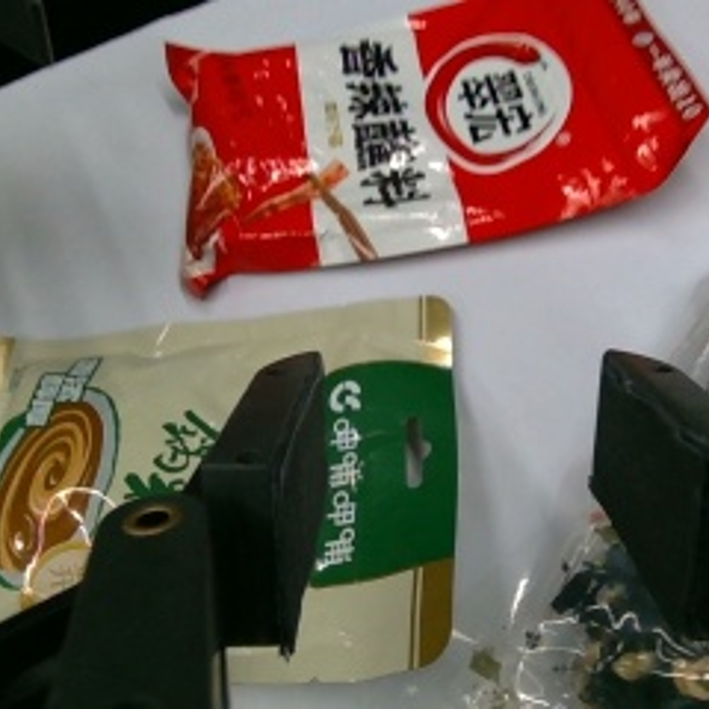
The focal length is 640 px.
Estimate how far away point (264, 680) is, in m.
0.18
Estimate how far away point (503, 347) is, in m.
0.23
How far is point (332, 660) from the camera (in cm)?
17.0
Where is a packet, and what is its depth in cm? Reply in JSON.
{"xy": [483, 119], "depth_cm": 28.1}
